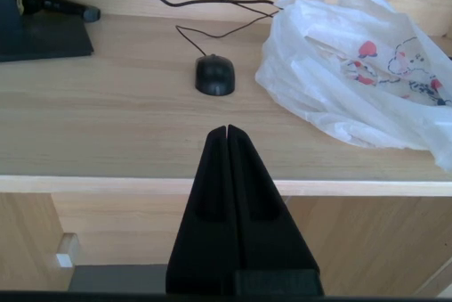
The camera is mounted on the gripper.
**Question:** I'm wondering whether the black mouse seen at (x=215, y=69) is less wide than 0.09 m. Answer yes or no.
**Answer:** Yes

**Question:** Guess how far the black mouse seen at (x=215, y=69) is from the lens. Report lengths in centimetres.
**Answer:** 37.3 cm

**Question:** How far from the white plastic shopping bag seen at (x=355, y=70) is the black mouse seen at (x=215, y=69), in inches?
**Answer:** 9.8 in

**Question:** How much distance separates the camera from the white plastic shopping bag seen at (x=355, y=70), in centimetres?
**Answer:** 46.3 cm

